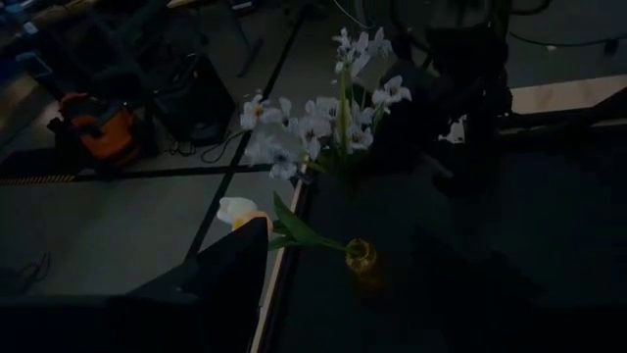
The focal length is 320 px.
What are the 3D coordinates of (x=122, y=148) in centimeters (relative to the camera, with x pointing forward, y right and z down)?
(242.8, -148.6, -23.9)

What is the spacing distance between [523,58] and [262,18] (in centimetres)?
300.8

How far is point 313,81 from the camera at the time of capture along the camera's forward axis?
2634mm

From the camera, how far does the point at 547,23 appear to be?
2.22m

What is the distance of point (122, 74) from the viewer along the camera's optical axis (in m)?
3.06

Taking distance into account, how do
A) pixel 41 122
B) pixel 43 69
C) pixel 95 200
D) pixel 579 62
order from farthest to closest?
pixel 41 122, pixel 43 69, pixel 95 200, pixel 579 62

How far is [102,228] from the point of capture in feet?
7.25

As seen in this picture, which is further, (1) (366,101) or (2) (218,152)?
(2) (218,152)

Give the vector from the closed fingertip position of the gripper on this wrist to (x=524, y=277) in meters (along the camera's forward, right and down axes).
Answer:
(-0.045, 0.033, 0.001)

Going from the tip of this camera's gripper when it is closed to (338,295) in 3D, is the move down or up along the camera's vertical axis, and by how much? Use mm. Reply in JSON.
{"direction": "down", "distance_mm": 184}

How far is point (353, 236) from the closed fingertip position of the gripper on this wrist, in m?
0.52

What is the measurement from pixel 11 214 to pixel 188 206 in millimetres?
1848

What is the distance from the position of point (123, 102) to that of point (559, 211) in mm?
2887

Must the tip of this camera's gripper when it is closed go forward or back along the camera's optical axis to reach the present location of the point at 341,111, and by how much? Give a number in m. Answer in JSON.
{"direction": "forward", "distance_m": 0.191}

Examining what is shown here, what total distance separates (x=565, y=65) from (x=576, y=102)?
5.539ft

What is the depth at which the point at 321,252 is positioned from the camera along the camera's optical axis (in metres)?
0.62

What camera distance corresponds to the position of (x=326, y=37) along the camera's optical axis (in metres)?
3.07

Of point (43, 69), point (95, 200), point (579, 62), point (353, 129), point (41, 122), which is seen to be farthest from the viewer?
point (41, 122)

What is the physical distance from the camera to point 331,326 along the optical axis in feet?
1.72

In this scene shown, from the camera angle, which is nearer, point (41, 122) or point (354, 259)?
point (354, 259)

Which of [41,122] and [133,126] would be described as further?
[41,122]

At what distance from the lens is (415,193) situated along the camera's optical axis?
0.64 meters

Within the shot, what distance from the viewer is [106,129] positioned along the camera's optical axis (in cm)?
232.2

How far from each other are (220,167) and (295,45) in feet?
5.27

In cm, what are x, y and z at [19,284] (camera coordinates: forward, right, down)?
(207.9, -196.3, 69.7)

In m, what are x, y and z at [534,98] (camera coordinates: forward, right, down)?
(0.694, 0.484, -0.179)

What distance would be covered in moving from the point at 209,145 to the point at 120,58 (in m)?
1.43
